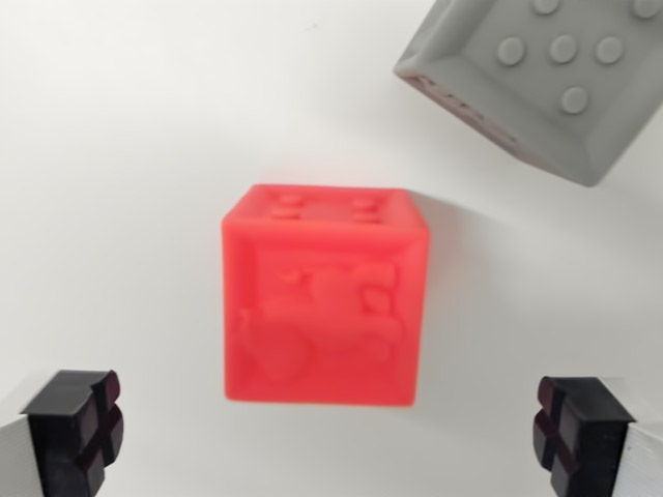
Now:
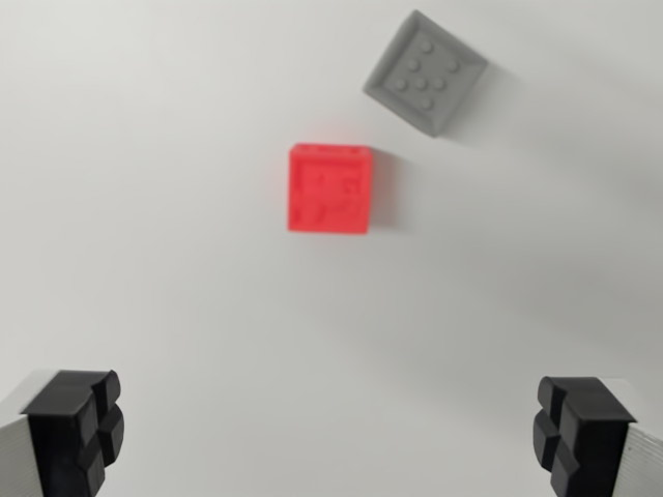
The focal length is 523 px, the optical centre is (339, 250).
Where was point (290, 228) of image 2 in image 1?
[232, 395]
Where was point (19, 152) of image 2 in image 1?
out of view
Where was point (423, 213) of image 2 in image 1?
[515, 324]
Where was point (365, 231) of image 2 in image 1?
[409, 402]
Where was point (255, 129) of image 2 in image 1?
[169, 156]
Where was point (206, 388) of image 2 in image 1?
out of view
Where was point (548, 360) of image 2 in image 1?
out of view
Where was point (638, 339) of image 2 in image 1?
out of view
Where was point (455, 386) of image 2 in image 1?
out of view
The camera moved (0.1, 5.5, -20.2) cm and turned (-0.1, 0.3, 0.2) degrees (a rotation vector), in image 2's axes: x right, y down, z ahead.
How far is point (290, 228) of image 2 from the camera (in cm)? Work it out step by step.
Match in image 1: (232, 395)
Lens distortion: small
Without the rotation = (232, 395) rotated by (0.1, -0.3, -0.2) degrees = (230, 395)
Disparity in y = 395 - 228 = 167 px
Pixels from centre = 395 - 250 = 145 px
Depth = (focal length × move down - pixels from centre × move ahead) / disparity = (523 × 5.5 - 145 × (-20.2)) / 167 = (2876.5 - (-2929)) / 167 = 5805.5 / 167 = 34.8 cm
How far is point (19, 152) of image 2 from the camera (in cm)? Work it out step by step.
Match in image 1: out of view, so can't triangulate
Depth ≈ 38.9 cm
